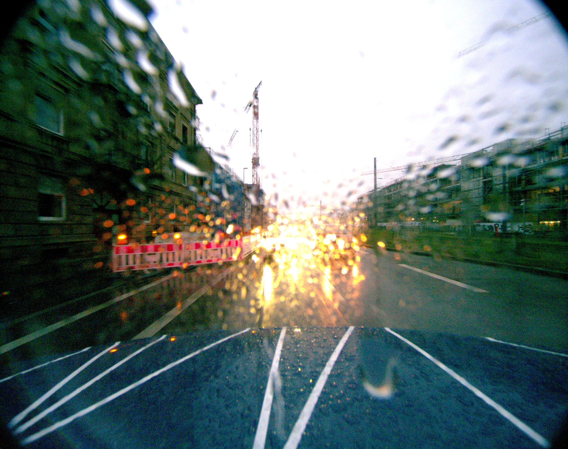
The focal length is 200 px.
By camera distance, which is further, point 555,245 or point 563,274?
point 555,245

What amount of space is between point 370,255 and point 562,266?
6.51 meters

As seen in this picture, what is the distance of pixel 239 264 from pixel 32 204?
786 centimetres

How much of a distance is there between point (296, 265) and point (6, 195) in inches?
405

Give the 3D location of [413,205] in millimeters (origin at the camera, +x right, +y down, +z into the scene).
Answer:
(47204, -7890, 73470)

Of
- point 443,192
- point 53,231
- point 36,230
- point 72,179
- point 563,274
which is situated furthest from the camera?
point 443,192

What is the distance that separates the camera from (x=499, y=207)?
43539 mm

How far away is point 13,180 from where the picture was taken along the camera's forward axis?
6870 millimetres

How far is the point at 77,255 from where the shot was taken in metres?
8.93

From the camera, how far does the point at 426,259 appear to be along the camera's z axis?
8893mm

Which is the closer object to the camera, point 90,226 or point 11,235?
point 11,235

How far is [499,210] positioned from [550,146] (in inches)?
526

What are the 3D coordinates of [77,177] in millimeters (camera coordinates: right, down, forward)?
(-9319, -2202, 8946)

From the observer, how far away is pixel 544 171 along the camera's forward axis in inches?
1512

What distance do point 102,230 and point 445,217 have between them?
7698 cm

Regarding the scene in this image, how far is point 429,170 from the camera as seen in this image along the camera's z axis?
213ft

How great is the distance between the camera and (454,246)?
1487cm

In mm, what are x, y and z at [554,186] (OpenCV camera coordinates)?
(47629, -7048, 35217)

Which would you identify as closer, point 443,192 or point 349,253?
point 349,253

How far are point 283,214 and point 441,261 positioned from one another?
7066 millimetres

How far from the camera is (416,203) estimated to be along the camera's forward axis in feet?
236

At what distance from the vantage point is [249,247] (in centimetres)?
1048

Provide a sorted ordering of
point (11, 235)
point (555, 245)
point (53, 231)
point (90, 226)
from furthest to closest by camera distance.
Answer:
point (555, 245), point (90, 226), point (53, 231), point (11, 235)
